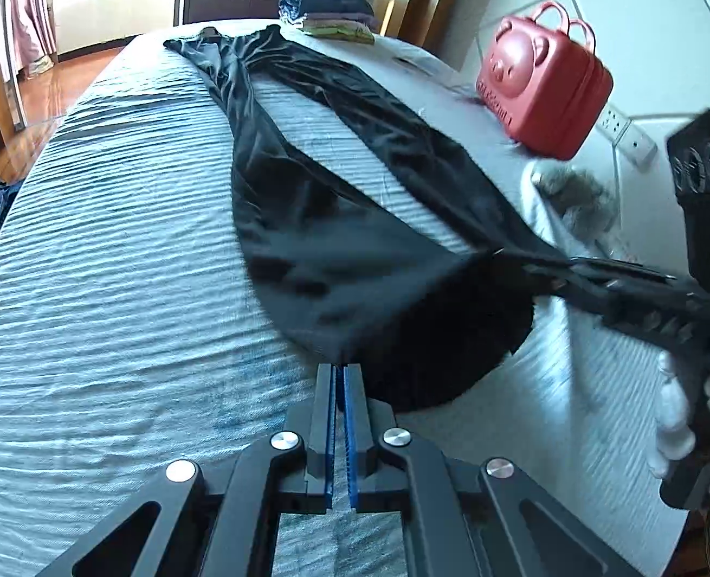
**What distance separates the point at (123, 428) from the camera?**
Around 14.2 cm.

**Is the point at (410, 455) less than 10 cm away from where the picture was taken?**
Yes

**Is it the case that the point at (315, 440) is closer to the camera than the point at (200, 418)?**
Yes

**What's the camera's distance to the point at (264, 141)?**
Maybe 29.6 cm.

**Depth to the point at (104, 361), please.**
Looks like 16.0 cm.

